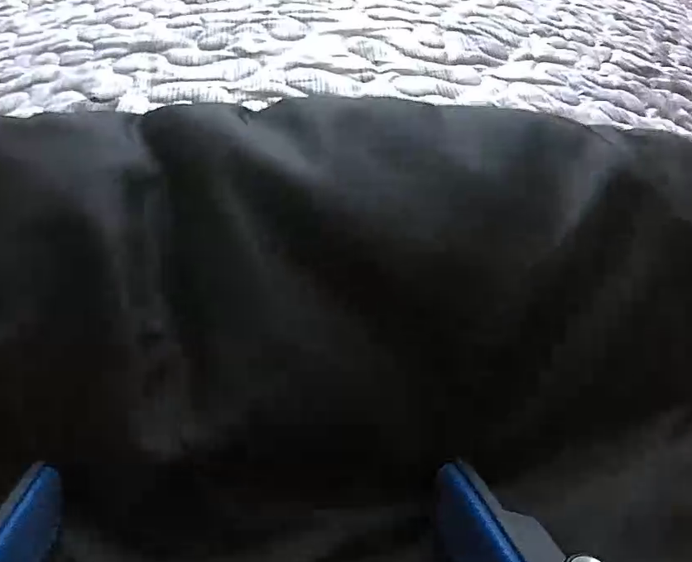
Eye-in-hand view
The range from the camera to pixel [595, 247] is 11.7 cm.
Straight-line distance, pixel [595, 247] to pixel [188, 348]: 10.0 cm.
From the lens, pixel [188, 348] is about 10.1 cm away.
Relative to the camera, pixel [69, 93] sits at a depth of 19.1 cm.
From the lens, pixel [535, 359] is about 11.3 cm away.
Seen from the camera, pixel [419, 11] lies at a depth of 25.4 cm.
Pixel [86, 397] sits 9.5 cm from the camera.
